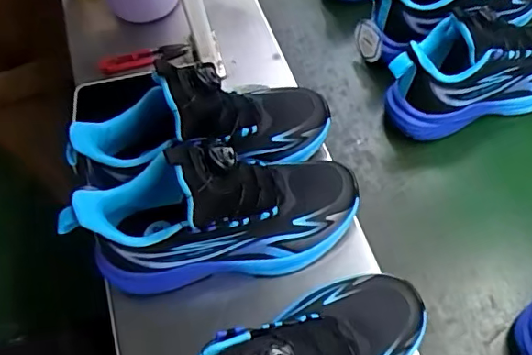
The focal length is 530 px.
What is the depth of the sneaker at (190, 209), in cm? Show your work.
Edges: (58, 231), (357, 186)
Real size across the view ≈ 25.1 cm
Size in pixels = √((357 - 58)² + (231 - 186)²) = 302 px
Distance from the camera = focal length × real size / size in pixels = 530 × 25.1 / 302 = 44.0 cm
